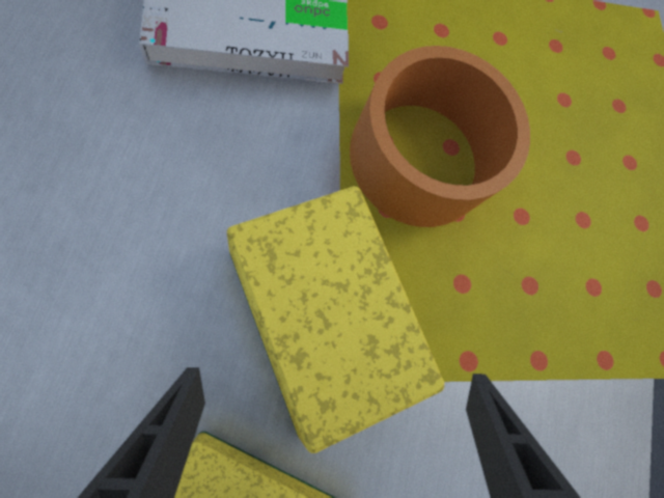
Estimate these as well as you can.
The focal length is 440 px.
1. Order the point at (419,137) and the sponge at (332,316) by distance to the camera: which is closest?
sponge at (332,316)
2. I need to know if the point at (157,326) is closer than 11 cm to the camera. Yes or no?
no
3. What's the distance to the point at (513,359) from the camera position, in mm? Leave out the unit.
261
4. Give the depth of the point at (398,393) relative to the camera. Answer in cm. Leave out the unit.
20.3
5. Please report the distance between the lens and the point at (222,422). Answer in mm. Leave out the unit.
224
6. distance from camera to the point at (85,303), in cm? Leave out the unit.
22.6
